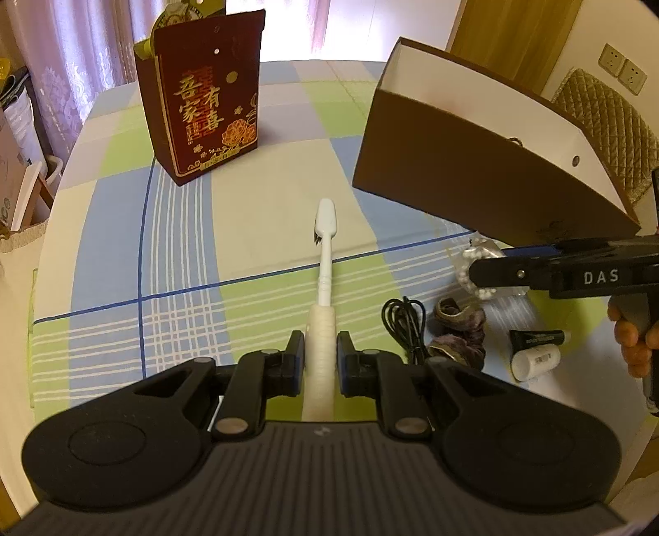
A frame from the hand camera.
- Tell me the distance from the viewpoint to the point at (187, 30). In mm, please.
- 166 mm
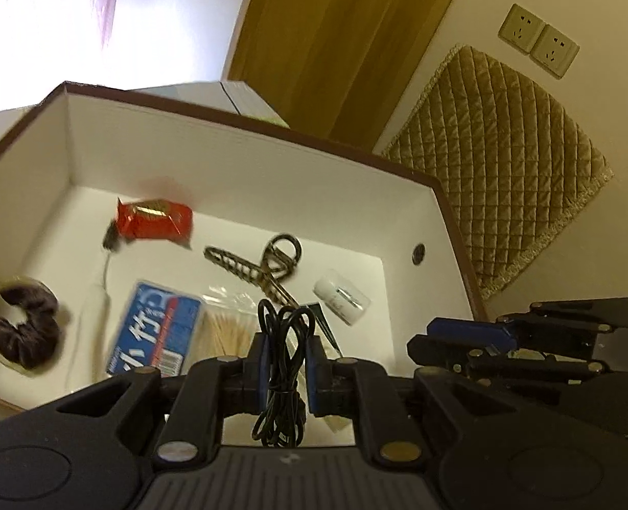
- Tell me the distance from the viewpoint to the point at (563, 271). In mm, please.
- 691 mm
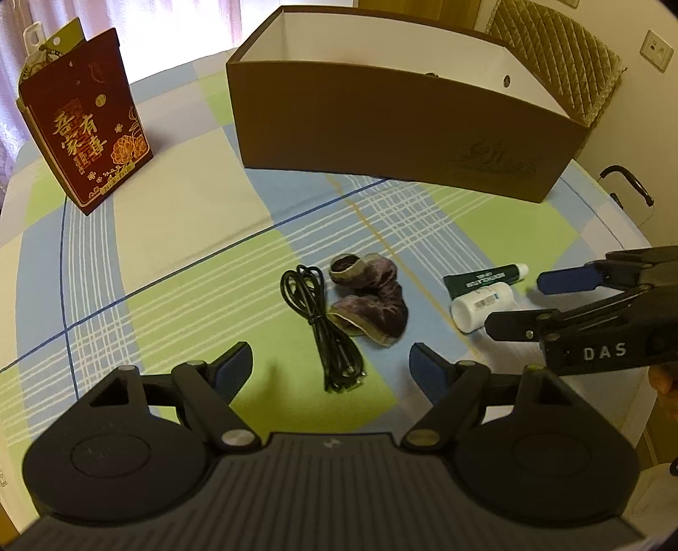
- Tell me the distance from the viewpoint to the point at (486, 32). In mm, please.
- 662 mm
